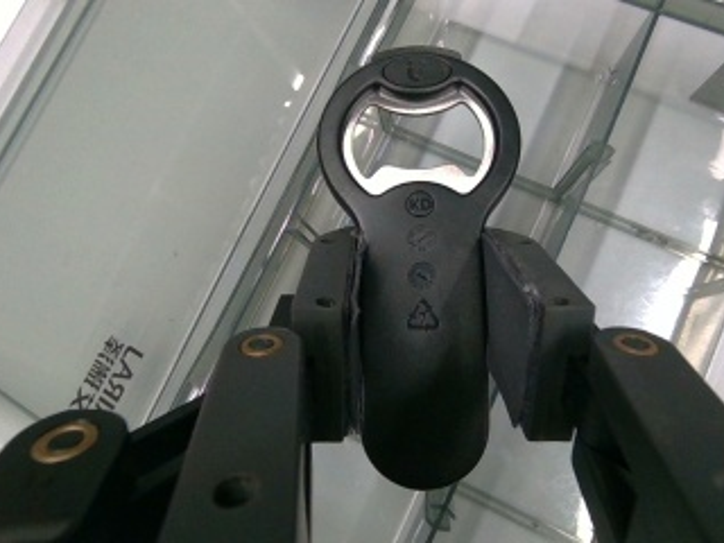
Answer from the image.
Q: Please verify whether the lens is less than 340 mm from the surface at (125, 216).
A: yes
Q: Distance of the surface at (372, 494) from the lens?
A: 153 mm
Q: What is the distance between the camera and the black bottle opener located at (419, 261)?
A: 90 mm
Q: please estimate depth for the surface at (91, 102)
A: 191 mm
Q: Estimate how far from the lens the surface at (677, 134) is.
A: 155 mm
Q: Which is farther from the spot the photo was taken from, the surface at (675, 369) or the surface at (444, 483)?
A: the surface at (444, 483)
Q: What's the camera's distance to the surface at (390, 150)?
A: 169 mm
